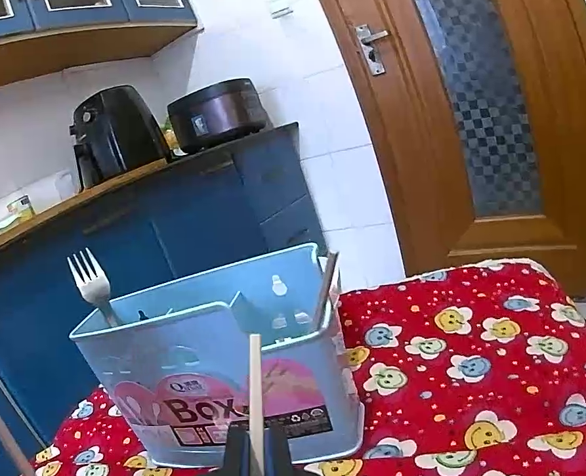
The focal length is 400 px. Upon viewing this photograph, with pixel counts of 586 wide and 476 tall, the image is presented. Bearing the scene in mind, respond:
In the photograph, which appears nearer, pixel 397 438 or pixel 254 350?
pixel 254 350

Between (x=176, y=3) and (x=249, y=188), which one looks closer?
(x=249, y=188)

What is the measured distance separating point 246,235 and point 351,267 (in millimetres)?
592

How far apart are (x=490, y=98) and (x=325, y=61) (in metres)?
0.569

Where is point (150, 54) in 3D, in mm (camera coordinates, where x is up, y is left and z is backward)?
(850, 590, -1590)

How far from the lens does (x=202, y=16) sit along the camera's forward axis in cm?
144.6

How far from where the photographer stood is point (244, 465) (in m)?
0.089

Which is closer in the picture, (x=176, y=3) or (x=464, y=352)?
(x=464, y=352)

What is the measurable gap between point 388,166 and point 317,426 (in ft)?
4.019

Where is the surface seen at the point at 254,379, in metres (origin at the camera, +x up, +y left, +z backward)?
(-0.046, 0.012, -0.126)

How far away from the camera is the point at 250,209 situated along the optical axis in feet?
3.992

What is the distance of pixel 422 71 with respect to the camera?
47.18 inches

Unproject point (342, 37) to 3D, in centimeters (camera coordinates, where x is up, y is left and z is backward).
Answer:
(69.8, -17.8, -125.9)

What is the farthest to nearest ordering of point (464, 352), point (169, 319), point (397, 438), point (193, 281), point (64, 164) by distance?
point (64, 164)
point (464, 352)
point (193, 281)
point (397, 438)
point (169, 319)

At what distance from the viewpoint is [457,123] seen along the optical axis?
3.995 ft

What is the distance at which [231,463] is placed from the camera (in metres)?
0.088

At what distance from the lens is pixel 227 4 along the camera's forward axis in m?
1.387

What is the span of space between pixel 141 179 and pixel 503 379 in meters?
0.822

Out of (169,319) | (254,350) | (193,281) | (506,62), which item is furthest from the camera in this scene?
(506,62)

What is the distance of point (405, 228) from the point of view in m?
1.430

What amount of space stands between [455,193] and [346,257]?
526 millimetres

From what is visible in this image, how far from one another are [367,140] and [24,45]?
1146 millimetres

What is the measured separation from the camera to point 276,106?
1.496 m
